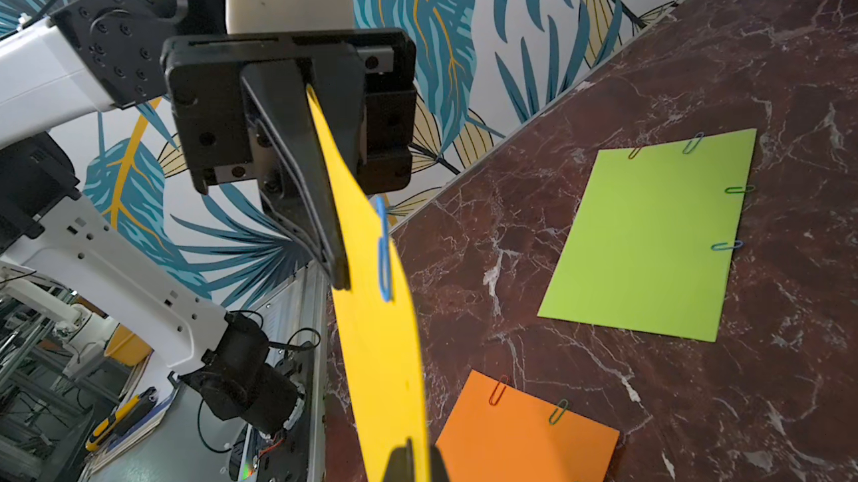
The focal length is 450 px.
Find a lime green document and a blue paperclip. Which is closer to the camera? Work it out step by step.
Lime green document: at (642, 276), depth ≈ 39.0 cm
Blue paperclip: at (384, 287), depth ≈ 9.6 cm
Compare the depths: 9.6 < 39.0
Closer: blue paperclip
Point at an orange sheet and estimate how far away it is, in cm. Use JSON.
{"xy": [517, 459], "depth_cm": 35.2}
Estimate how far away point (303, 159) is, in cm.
14.6
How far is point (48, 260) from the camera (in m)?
0.386
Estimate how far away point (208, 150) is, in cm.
18.3
